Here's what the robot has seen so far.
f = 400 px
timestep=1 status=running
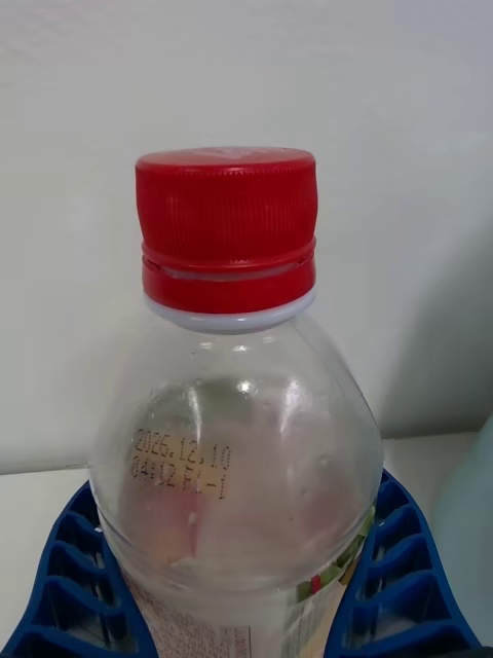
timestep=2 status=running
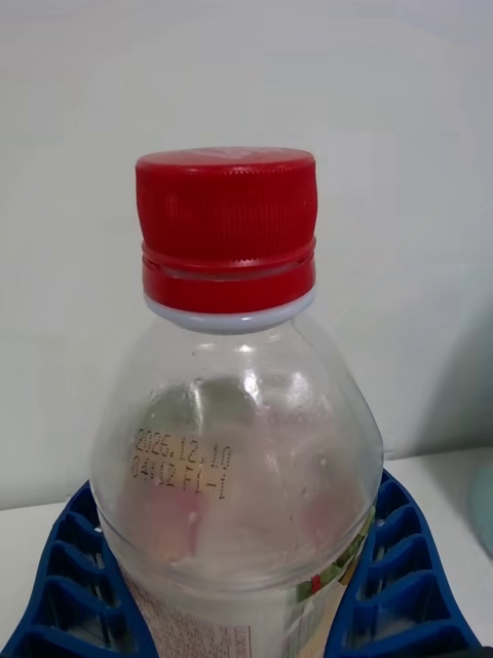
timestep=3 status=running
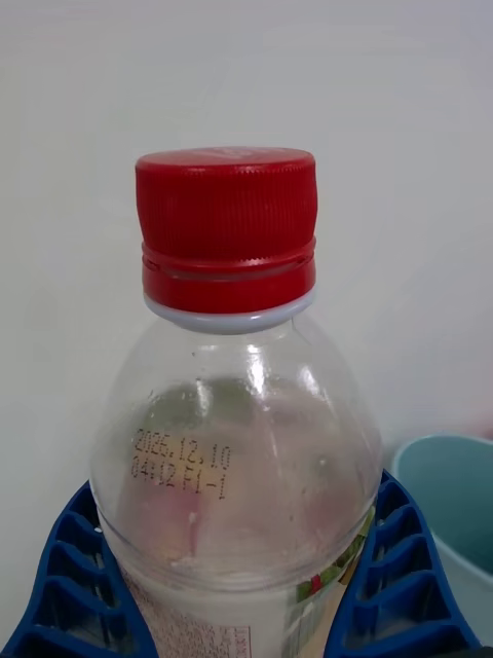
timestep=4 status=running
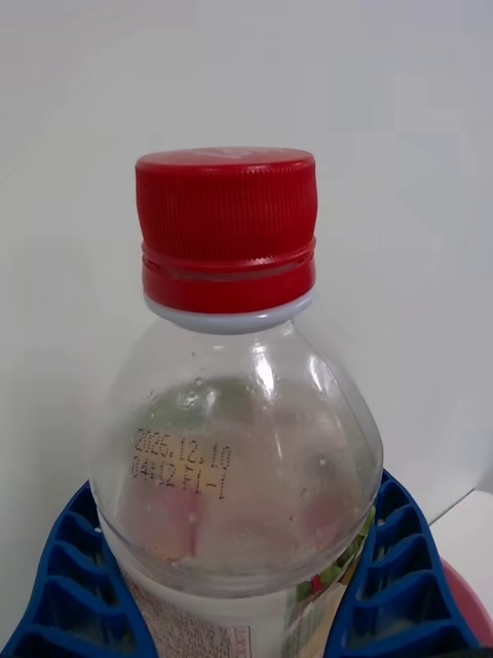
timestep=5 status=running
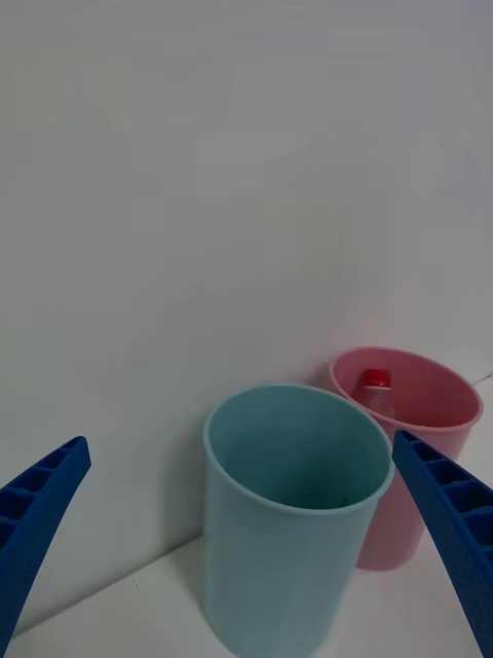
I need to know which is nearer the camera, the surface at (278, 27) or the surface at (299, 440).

the surface at (278, 27)

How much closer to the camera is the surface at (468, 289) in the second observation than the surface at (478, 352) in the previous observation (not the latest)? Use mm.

217 mm

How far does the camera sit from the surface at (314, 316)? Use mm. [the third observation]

300 mm

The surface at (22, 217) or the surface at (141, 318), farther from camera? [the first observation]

the surface at (141, 318)

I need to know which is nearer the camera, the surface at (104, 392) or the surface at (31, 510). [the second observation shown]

the surface at (104, 392)

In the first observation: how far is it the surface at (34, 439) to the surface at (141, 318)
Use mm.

112 mm

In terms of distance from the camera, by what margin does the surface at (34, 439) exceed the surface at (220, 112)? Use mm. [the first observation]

96 mm

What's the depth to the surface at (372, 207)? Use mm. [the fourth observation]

293 mm

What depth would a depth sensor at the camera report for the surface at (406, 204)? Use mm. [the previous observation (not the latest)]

312 mm

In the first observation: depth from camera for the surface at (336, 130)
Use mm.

148 mm

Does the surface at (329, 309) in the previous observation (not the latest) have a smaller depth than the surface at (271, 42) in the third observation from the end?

no

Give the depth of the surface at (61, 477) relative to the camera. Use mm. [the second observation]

310 mm

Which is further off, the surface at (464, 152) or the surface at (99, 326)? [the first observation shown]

the surface at (99, 326)

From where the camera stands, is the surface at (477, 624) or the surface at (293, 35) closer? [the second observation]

the surface at (293, 35)

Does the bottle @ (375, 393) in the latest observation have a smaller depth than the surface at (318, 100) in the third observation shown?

no

